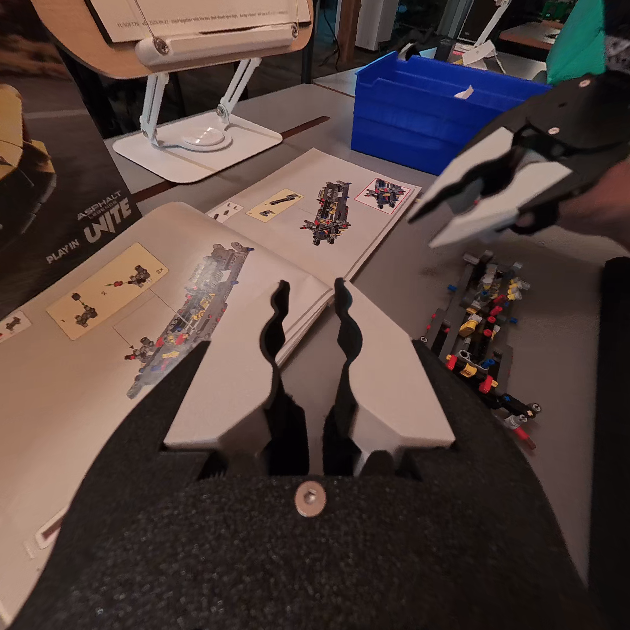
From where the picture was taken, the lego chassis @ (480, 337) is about 212 millimeters away.
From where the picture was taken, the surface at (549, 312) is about 276 millimeters away.
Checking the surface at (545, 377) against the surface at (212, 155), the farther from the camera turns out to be the surface at (212, 155).
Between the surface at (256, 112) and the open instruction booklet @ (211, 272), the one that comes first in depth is the open instruction booklet @ (211, 272).
